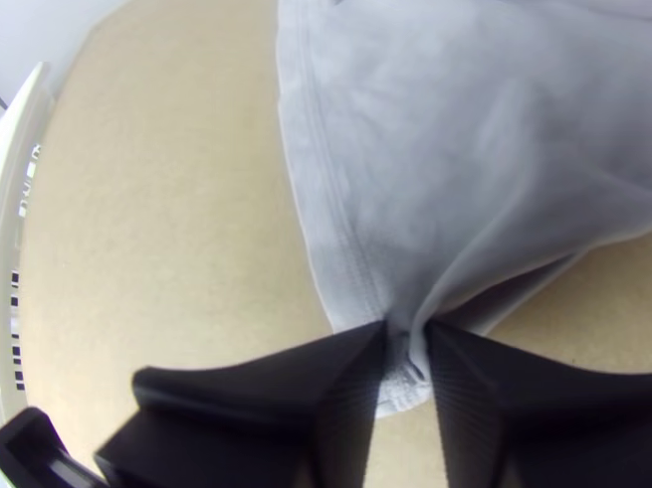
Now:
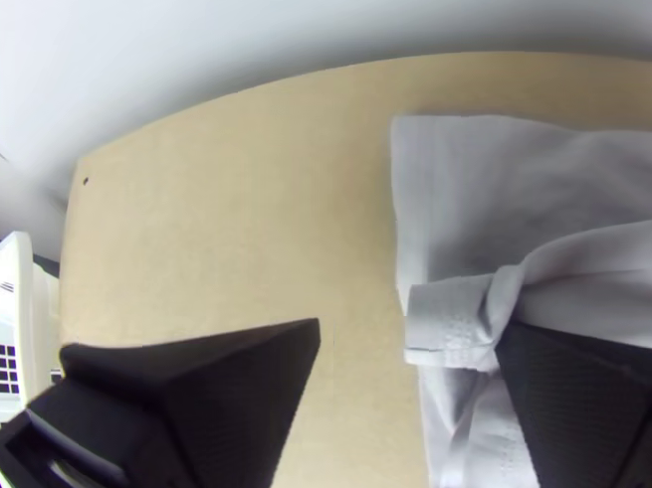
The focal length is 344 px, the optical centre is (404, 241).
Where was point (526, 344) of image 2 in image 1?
on the gripper
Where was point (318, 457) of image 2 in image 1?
[213, 41]
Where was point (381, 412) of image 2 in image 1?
[258, 9]
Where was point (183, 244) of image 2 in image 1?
[162, 5]
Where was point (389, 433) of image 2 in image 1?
[260, 15]
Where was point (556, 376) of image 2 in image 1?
on the gripper
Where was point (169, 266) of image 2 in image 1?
[151, 16]
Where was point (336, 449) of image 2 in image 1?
[226, 32]
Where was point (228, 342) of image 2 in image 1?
on the gripper
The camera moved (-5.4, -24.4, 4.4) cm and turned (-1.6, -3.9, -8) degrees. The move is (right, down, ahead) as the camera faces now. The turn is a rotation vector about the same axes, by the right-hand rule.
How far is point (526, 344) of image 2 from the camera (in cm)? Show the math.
Same point in image 1: it moves with the camera, so can't triangulate
Depth by eye: about 8.9 cm
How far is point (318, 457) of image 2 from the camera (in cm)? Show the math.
Same point in image 1: (213, 41)
Lens distortion: too large to triangulate
Depth by eye: about 12.7 cm
